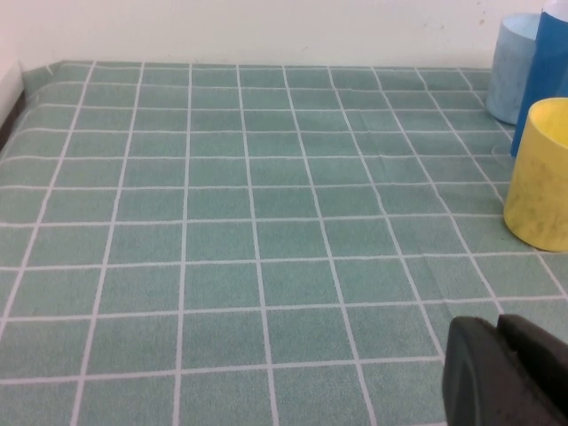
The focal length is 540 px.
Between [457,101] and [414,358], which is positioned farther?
[457,101]

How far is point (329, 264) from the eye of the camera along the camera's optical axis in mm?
371

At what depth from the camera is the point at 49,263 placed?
354 millimetres

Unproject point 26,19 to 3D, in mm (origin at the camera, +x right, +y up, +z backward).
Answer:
(-273, 210, -570)

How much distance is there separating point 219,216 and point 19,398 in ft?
0.590

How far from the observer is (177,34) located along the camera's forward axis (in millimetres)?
594

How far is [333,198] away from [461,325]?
32.6cm

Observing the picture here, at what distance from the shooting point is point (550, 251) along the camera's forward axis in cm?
39.9

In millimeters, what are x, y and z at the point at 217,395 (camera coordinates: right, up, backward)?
(-36, -93, -286)

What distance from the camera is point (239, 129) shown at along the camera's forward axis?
1.675 feet

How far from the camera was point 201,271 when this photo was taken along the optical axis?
0.358 m

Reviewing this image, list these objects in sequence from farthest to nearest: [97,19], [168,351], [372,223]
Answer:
[97,19] > [372,223] > [168,351]

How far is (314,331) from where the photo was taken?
0.324 m

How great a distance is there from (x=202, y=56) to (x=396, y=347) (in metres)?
0.424

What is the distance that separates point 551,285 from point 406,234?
0.336 ft

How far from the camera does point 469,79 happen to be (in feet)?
2.092

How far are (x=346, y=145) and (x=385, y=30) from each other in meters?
0.191

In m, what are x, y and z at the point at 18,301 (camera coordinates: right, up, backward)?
(-0.161, -0.049, -0.327)

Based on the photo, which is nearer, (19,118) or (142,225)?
(142,225)

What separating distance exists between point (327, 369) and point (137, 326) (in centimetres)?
11.3

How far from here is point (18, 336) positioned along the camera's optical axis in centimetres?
30.7

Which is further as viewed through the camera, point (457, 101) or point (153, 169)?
point (457, 101)

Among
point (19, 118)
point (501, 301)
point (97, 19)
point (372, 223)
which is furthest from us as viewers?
point (97, 19)
